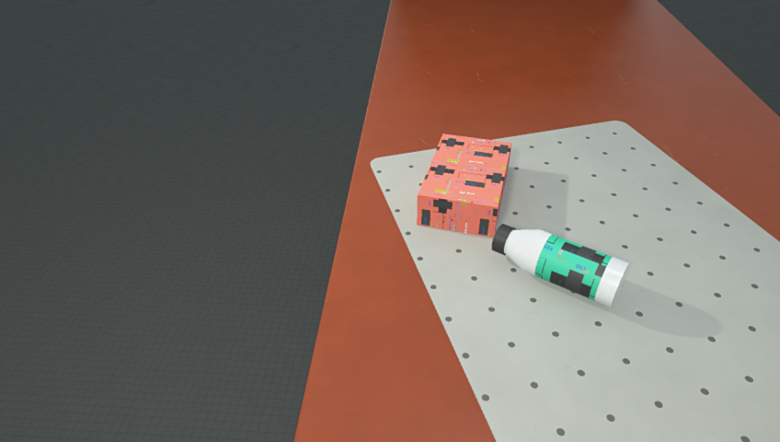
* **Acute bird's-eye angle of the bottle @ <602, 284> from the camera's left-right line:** 35 degrees
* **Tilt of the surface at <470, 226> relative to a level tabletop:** 90 degrees
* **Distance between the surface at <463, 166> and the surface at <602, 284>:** 0.21 m
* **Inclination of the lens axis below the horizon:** 38 degrees
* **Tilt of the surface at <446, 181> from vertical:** 90 degrees
